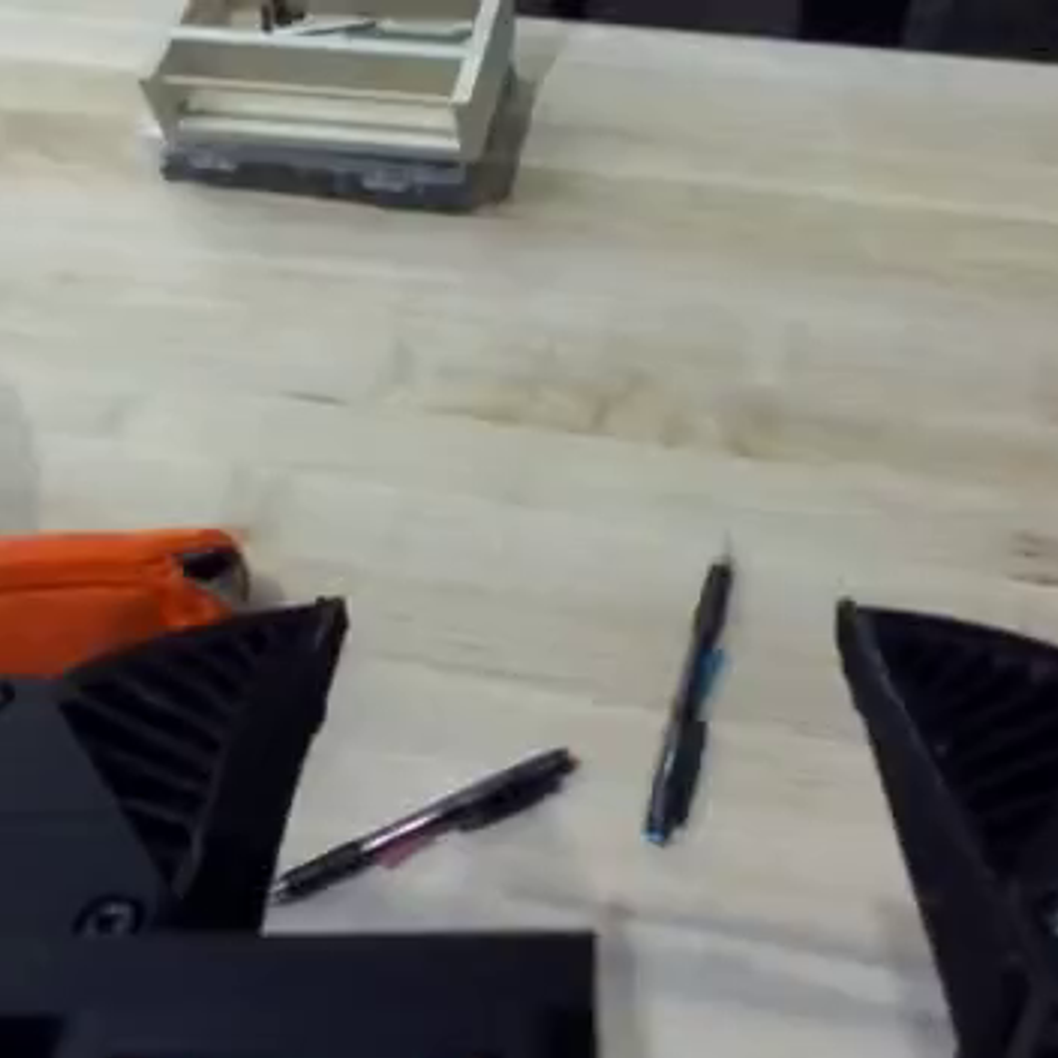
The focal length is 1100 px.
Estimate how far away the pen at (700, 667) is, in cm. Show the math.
Actual size ≈ 13.4 cm
Endpoints: (660, 841), (727, 554)
Size in the image = √((727 − 660)² + (841 − 554)²) = 295 px
Distance from the camera = focal length × actual size / size in the image = 1100 × 13.4 / 295 = 50.0 cm
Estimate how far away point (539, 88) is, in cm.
68.3
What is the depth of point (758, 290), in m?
0.597
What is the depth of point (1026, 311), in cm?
58.1
